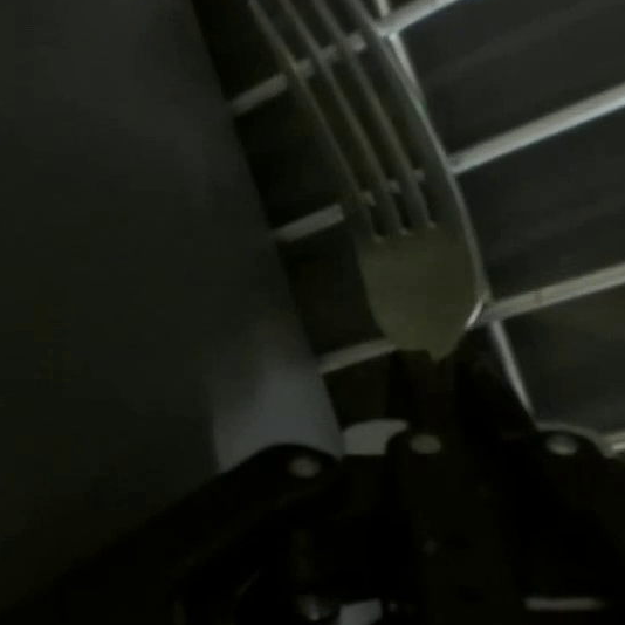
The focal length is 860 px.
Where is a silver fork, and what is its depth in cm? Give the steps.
Location: (420, 286)
Endpoints: (336, 180), (437, 139)
Span in the image = √((437 - 336)² + (180 - 139)²) = 109 px
Actual span ≈ 2.3 cm
Depth = focal length · actual span / span in the image = 860 · 2.3 / 109 = 18.1 cm
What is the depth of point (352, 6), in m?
0.18
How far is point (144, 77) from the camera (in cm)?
16.3
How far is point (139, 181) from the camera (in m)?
0.15
